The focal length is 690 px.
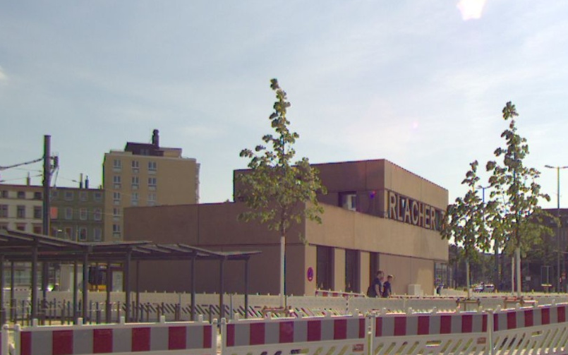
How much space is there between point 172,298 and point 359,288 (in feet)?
23.3

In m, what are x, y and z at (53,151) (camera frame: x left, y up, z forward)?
(9.24, 0.95, 28.92)

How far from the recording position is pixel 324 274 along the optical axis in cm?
2974

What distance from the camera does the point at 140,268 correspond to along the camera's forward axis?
3078 centimetres

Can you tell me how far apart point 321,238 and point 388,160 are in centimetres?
934

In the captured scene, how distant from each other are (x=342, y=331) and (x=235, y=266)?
786 inches

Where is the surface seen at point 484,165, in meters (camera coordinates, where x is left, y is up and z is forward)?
(-5.22, 0.30, 17.94)

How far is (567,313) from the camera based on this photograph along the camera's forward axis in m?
11.0

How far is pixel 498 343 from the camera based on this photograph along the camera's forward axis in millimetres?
14671

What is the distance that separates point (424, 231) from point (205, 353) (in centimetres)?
3039

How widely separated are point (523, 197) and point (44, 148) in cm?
1944

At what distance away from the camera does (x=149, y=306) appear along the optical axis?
1026 inches

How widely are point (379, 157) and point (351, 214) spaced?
4.91 meters

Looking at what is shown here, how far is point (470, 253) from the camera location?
2319cm

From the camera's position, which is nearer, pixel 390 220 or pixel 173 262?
pixel 173 262

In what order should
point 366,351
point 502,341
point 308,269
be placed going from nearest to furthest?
point 366,351, point 502,341, point 308,269

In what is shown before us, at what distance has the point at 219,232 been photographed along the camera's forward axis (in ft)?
95.2

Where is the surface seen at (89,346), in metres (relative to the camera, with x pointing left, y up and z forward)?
(2.04, -1.71, 7.27)

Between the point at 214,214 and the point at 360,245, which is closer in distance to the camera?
the point at 214,214

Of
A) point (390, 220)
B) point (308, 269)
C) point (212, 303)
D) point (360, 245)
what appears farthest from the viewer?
point (390, 220)

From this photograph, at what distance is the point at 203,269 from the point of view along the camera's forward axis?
29125mm

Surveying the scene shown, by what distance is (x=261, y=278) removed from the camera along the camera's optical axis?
1097 inches

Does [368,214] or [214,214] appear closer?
[214,214]
